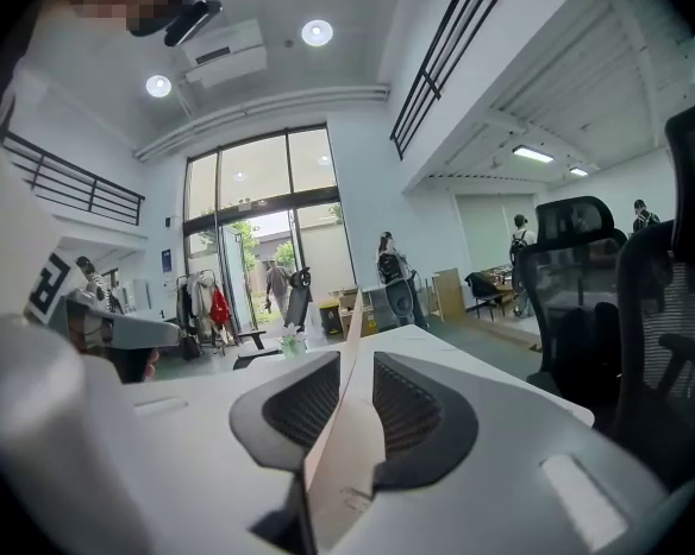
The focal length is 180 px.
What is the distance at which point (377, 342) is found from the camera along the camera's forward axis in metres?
0.65

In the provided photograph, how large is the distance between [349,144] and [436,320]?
367.3 cm

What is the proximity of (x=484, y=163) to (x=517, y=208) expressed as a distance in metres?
1.68

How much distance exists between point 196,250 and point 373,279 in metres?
3.53

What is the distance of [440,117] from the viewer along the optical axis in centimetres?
140.4

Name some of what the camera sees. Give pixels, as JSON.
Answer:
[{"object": "thin lid sheet", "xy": [331, 452]}]

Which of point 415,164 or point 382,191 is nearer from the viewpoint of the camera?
point 415,164

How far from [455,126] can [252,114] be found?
3.73m

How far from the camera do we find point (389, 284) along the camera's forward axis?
2.10m

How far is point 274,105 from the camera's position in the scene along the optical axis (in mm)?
2476

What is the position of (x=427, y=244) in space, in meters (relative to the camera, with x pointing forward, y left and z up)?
(3.002, -1.444, 0.590)

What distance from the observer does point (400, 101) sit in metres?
2.27

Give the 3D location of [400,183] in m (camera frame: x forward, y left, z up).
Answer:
(2.889, -0.948, 1.691)

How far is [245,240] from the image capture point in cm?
322.3

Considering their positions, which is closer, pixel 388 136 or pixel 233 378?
pixel 233 378

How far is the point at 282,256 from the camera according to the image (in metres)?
3.24

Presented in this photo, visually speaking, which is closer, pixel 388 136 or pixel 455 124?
pixel 455 124

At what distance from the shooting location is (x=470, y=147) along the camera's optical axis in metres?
1.92
